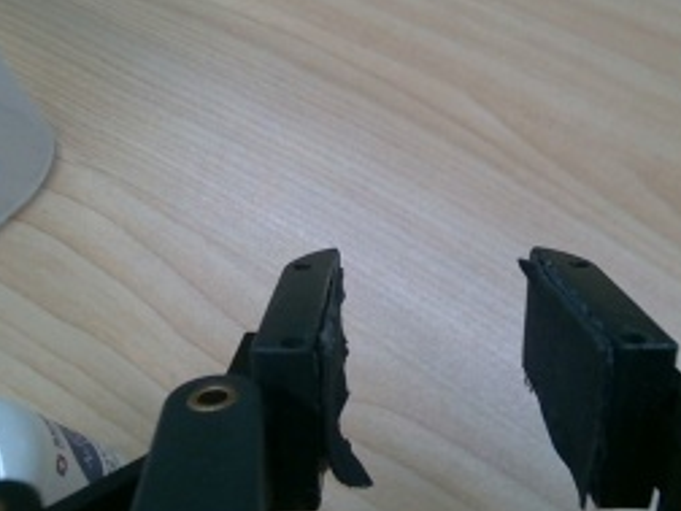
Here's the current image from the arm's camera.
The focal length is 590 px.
1. Give the depth of the point at column 293, row 20 relative to the camera. In cm, please. Reply in plain English.
23.0 cm, roughly.
2. How much deeper does the point at column 420, row 109 sit in the image than the point at column 603, row 412 (cm)? Reply in plain English.
Roughly 13.1 cm.
3. For this image, determine the depth of the point at column 431, row 314. In cm, please. Reply in plain English.
I'd estimate 16.4 cm.
4. Depth reading at the point at column 185, row 60 (cm)? Reply in plain English.
22.4 cm, roughly.
5. Which is nearest the camera out of the point at column 166, row 31 and the point at column 401, row 393? Reply in plain English.
The point at column 401, row 393, I think.
